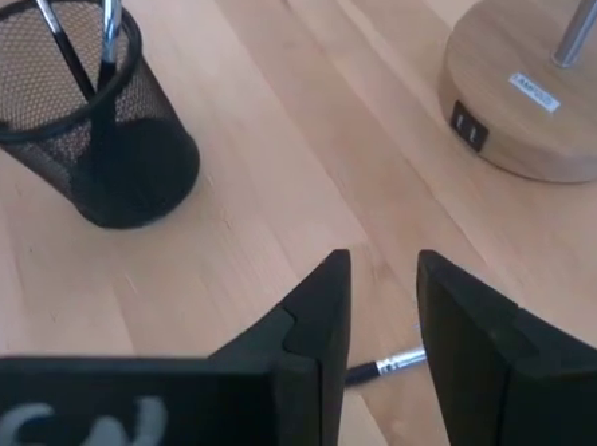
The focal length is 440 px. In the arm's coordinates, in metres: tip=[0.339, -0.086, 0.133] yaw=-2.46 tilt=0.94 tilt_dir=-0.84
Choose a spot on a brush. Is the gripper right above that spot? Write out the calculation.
Brush: at (378, 364)
Going straight down, the gripper lands at: (385, 385)
Gap right in the picture ~ -0.003 m
Gap up in the picture ~ 0.009 m
Picture right, in the arm's axes = (cos(yaw), sin(yaw)) = (cos(-2.46), sin(-2.46)) = (-0.777, -0.630)
Picture up, in the arm's axes = (-sin(yaw), cos(yaw)) = (0.630, -0.777)
Move = gap right * picture right + gap up * picture up = -0.003 * (-0.777, -0.630) + 0.009 * (0.630, -0.777) = (0.008, -0.005) m
Target = tip + move = (0.339, -0.086) + (0.008, -0.005) = (0.347, -0.091) m
Distance to move = sqrt(0.008**2 + (-0.005)**2) = 0.009 m
Lined up (within 0.02 m)? 0.009 < 0.02, so yes
